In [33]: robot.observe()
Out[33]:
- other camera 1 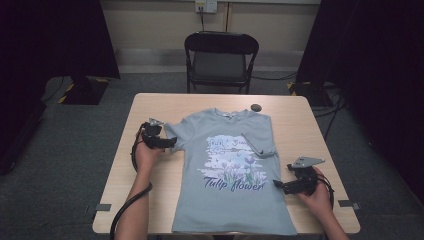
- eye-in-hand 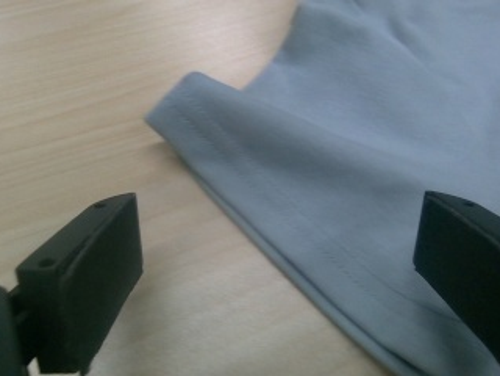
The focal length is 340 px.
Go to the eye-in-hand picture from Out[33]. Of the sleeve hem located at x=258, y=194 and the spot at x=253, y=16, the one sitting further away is the spot at x=253, y=16.
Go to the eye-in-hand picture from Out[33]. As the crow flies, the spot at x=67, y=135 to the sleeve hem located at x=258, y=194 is three inches.
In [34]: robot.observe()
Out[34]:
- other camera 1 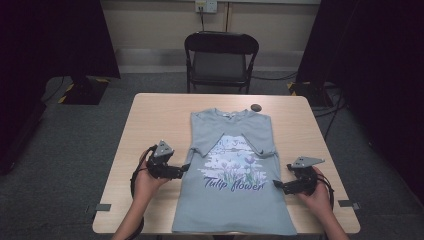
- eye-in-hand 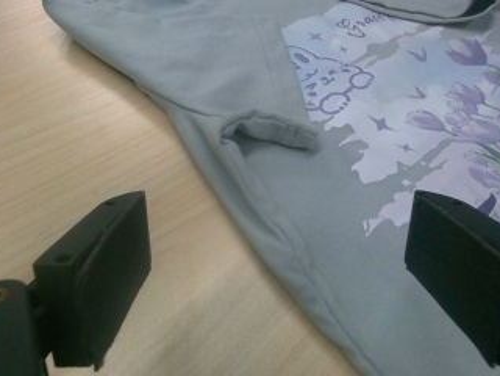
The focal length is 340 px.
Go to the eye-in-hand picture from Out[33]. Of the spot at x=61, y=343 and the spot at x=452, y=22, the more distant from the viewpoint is the spot at x=452, y=22.
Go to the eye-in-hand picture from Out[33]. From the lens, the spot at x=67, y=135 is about five inches away.
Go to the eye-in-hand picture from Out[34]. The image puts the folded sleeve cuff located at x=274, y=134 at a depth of seven inches.
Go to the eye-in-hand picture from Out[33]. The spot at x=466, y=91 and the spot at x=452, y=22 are two inches apart.
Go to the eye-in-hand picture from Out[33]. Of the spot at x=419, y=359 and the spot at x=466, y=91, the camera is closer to the spot at x=419, y=359.
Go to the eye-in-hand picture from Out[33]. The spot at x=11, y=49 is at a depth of six inches.
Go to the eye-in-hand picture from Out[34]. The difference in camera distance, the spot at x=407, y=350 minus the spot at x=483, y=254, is two inches.
